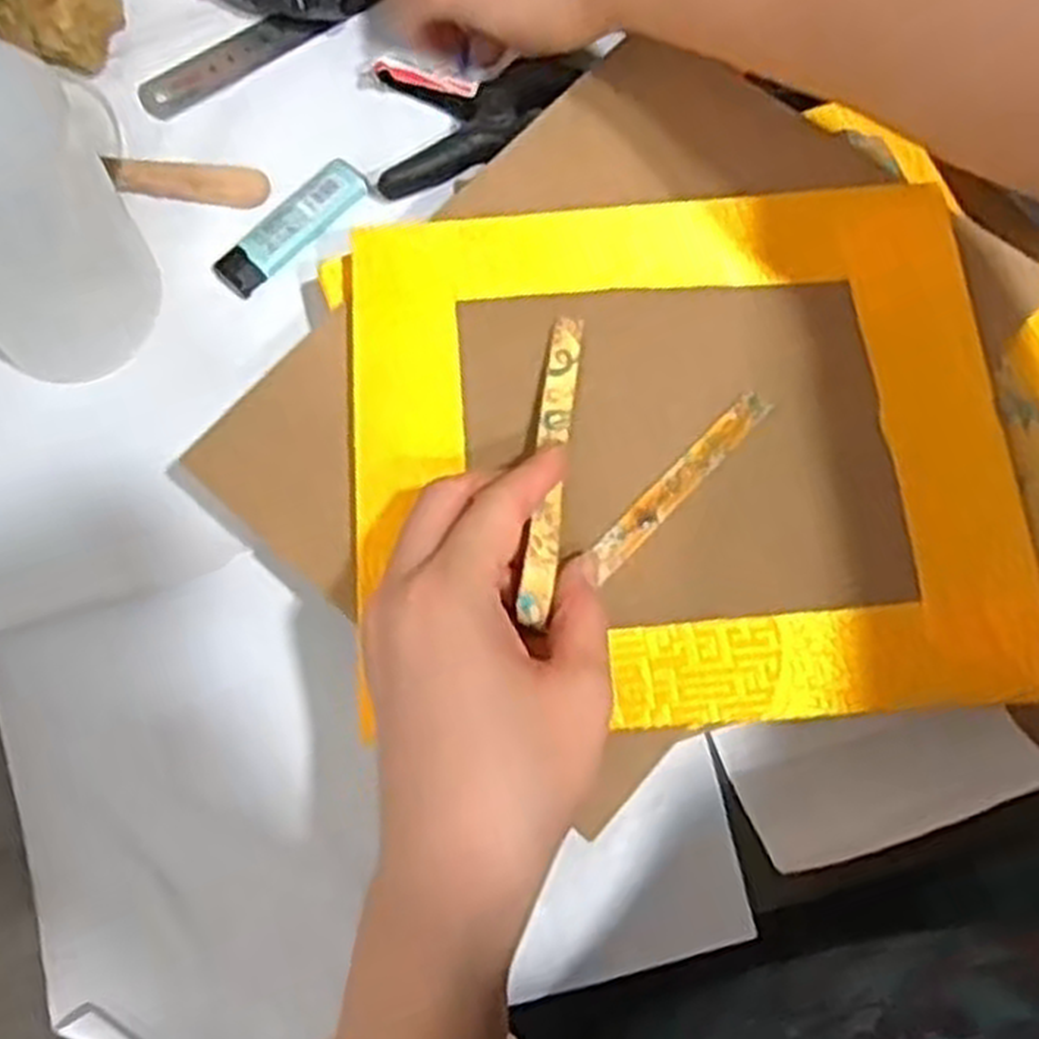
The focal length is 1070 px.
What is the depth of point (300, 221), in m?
0.477
